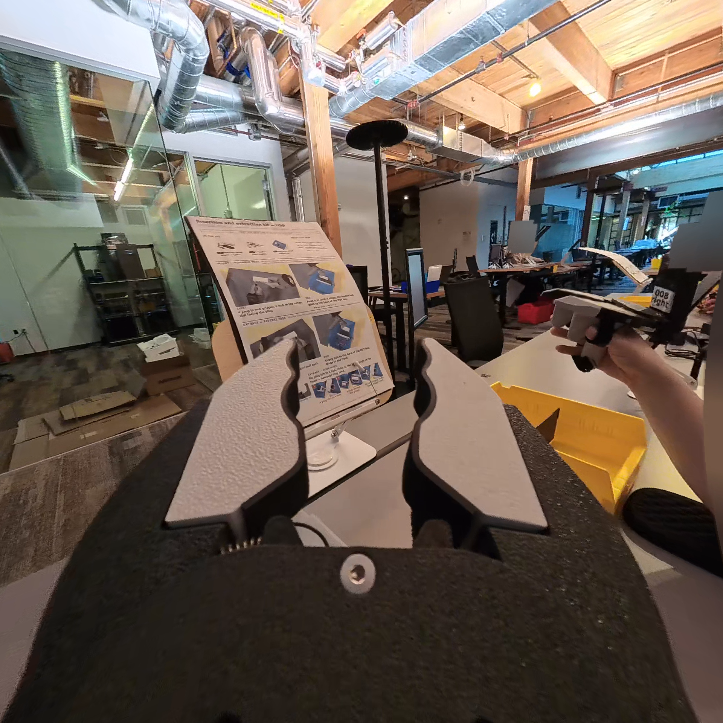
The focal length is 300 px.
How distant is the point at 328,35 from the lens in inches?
96.96

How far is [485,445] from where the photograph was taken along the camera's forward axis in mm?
78

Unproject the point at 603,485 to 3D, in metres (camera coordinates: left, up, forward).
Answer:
(-0.360, -0.184, 0.451)

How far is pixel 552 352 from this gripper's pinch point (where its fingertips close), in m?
1.487

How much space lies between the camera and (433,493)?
2.68 inches

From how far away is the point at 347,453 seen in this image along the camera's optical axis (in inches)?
26.95

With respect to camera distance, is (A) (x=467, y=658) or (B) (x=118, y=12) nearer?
(A) (x=467, y=658)

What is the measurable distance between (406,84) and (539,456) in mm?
3661

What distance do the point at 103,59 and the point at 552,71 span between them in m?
5.359

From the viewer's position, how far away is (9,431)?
2.559m

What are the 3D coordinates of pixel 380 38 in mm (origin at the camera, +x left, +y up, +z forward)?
(-156, 2591, 2437)

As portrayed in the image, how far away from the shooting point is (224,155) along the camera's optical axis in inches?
138.53

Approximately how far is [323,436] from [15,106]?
15.563ft

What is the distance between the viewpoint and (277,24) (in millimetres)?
2219

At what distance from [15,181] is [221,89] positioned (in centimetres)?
417.4

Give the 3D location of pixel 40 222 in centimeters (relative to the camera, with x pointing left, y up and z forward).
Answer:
(505.4, 218.2, 477.0)

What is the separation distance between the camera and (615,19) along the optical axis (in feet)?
11.081

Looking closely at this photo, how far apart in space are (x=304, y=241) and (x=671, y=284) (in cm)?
62.0

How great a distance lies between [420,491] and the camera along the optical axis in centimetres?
7.2

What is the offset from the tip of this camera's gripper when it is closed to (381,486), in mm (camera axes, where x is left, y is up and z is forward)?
(-40, -249, 441)

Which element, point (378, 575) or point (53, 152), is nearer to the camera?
point (378, 575)

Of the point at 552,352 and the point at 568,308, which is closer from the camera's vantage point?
the point at 568,308

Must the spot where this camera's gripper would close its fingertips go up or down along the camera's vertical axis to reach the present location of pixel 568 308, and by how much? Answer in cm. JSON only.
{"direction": "up", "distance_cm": 6.7}

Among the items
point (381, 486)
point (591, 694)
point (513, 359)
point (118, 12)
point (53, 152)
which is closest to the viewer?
point (591, 694)

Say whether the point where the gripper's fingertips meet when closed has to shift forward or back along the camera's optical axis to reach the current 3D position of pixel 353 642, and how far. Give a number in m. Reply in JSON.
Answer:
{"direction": "back", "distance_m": 0.102}

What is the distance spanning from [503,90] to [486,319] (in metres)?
4.995

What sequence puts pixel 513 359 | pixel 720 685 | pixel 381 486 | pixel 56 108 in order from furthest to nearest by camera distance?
1. pixel 56 108
2. pixel 513 359
3. pixel 381 486
4. pixel 720 685
